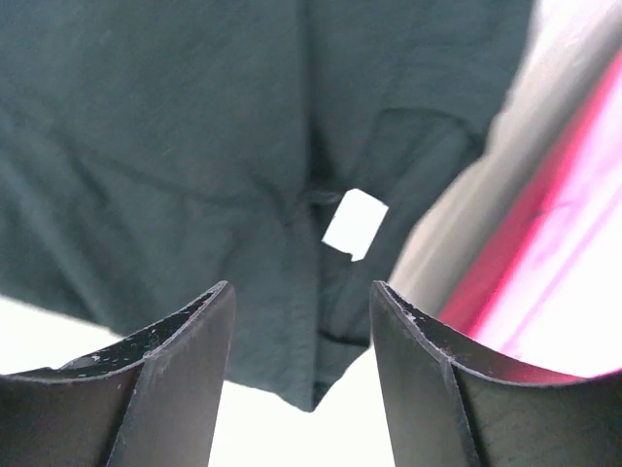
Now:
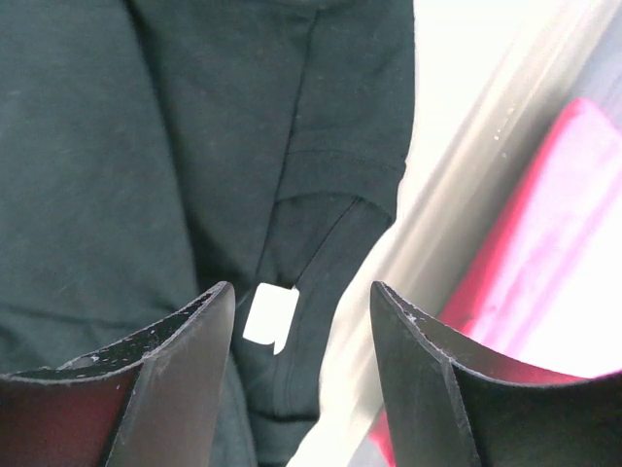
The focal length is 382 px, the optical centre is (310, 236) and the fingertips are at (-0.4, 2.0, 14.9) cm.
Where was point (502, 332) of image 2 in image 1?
[564, 241]
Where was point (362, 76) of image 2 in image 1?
out of view
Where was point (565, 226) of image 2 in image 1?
out of view
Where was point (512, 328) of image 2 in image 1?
[573, 239]
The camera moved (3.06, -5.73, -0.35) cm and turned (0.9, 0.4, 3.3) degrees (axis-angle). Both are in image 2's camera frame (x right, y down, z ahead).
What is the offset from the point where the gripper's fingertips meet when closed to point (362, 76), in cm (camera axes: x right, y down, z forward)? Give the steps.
In image 1: out of view, so can't triangulate
Estimated depth ≈ 18.0 cm
Right of the camera = (x − centre x) × depth ÷ focal length = (362 − 310) × 18.0 ÷ 382 = 2.5 cm
Down from the camera = (y − centre y) × depth ÷ focal length = (76 − 236) × 18.0 ÷ 382 = -7.5 cm
Offset = (right, down, depth) − fingertips = (2.5, -7.5, 18.0) − (-0.4, 2.0, 14.9) = (2.9, -9.5, 3.1) cm
Between the fingers? no
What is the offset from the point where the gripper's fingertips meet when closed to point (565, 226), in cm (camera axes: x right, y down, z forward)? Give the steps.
In image 1: out of view, so can't triangulate
Estimated depth ≈ 20.9 cm
Right of the camera ≈ 14.1 cm
Down from the camera ≈ -0.6 cm
Offset = (right, down, depth) − fingertips = (14.1, -0.6, 20.9) − (-0.4, 2.0, 14.9) = (14.5, -2.6, 6.0) cm
Between the fingers? no
